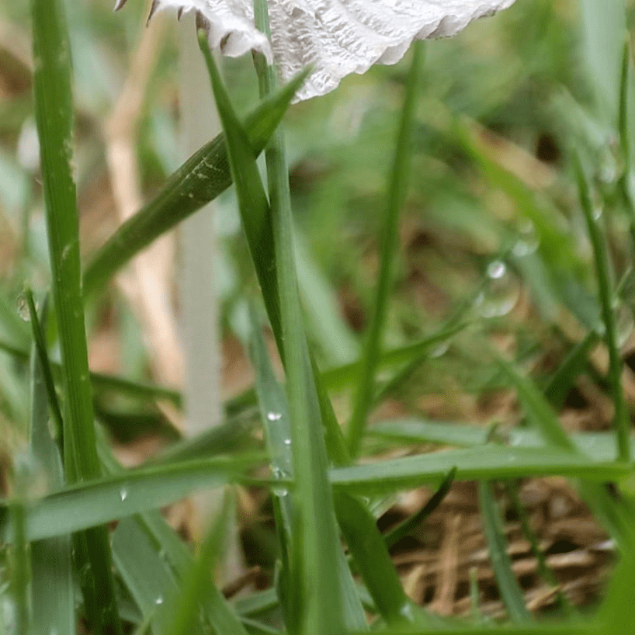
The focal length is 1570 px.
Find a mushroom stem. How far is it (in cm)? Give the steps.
Location: (198, 251)
Endpoints: (192, 15), (202, 428)
Apparent size = sqrt((202 - 192)^2 + (428 - 15)^2) = 413 px
Real size: about 2.7 cm
Depth = focal length * real size / apparent size = 1570 * 2.7 / 413 = 10.3 cm
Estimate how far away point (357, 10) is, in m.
0.093
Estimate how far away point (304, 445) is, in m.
0.076
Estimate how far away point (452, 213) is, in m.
0.132
